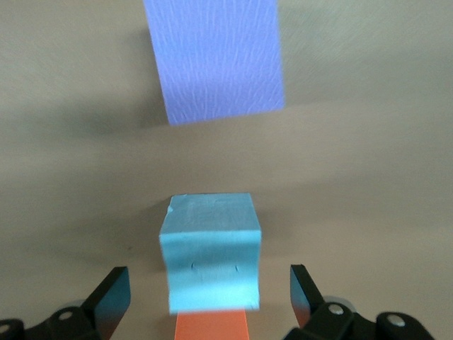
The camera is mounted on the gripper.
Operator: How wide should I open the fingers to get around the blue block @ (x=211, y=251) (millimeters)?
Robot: 56 mm.
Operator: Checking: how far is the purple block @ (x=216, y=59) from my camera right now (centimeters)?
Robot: 11.9 cm.
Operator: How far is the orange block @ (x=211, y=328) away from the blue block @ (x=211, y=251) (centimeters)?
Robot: 11.8 cm.
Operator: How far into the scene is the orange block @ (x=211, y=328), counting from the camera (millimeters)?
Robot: 233 mm.
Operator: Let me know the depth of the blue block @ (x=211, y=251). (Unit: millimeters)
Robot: 156 mm.
